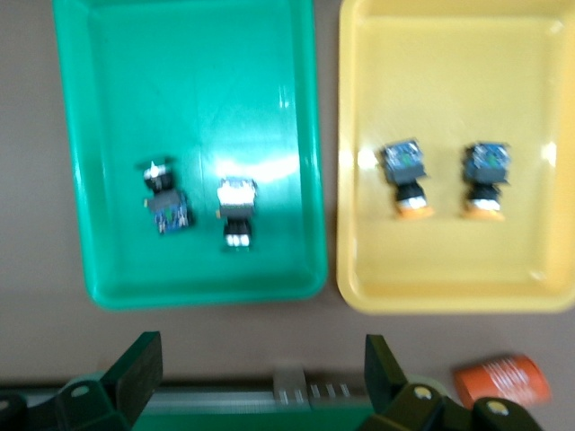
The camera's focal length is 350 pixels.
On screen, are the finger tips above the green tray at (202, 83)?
no
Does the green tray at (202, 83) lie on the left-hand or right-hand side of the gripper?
left
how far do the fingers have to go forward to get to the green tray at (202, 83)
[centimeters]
22.5
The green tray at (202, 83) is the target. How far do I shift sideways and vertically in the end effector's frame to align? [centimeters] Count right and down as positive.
-7.9, -17.7
